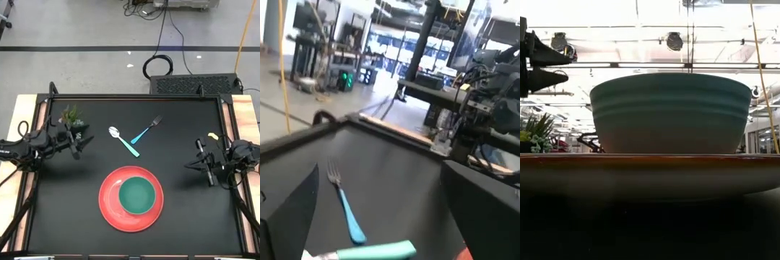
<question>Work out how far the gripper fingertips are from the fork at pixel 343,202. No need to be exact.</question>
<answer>Around 30 centimeters to the fork at pixel 343,202.</answer>
